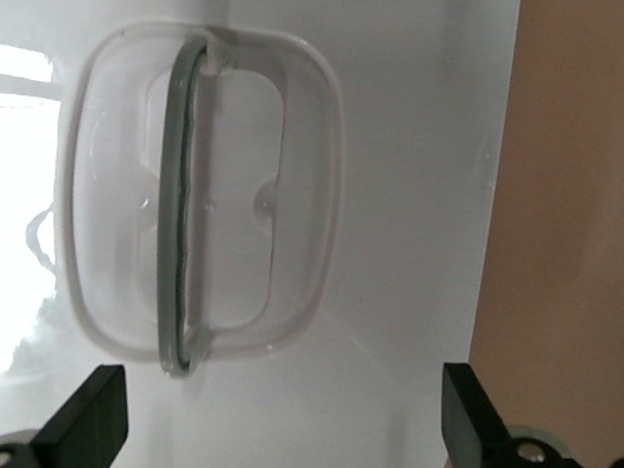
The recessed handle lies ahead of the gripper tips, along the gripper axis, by 0.088m.
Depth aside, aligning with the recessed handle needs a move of 0.051m to the left and 0.037m up.
